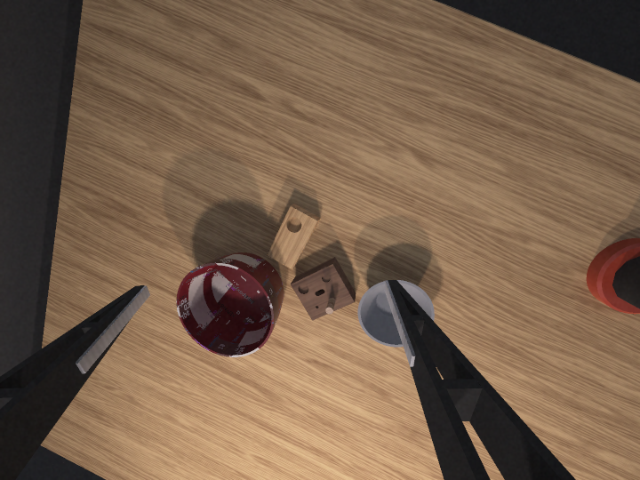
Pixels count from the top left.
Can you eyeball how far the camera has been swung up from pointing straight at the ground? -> 17 degrees
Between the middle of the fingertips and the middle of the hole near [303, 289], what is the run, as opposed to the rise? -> 12.4 centimetres
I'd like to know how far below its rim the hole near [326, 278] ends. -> 0.3 centimetres
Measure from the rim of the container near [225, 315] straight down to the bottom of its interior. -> 7.0 centimetres
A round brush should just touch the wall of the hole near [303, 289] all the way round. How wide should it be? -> 1.5 centimetres
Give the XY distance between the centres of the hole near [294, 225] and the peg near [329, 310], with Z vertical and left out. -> 11.6 centimetres
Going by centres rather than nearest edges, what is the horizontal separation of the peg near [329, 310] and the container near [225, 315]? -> 13.7 centimetres
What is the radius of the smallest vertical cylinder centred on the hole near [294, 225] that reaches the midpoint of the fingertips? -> 6.2 centimetres
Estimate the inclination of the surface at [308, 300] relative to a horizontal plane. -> 0 degrees
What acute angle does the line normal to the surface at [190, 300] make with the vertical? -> 85 degrees
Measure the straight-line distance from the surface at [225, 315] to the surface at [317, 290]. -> 16.9 centimetres
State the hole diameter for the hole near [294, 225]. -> 2.1 centimetres
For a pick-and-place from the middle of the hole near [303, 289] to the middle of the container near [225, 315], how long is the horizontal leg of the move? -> 9.9 centimetres
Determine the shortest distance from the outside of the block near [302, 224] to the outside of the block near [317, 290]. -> 1.5 centimetres
